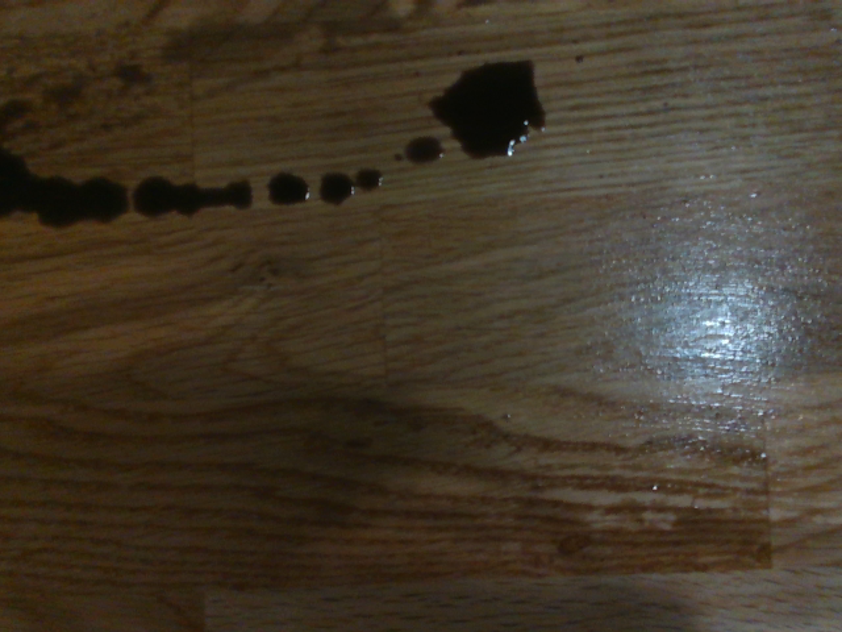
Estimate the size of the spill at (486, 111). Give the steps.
Actual span ≈ 2.6 cm
Edges: (453, 134), (533, 79)
Span in pixels = √((533 - 453)² + (134 - 79)²) = 97 px
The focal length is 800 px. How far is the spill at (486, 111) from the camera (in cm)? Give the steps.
Distance = focal length · actual span / span in pixels = 800 · 2.6 / 97 = 21.4 cm
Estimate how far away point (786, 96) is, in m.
0.215
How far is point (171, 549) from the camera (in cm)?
21.1
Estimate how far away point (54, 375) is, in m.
0.213
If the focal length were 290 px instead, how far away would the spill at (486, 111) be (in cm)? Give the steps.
Distance = focal length · actual span / span in pixels = 290 · 2.6 / 97 = 7.8 cm
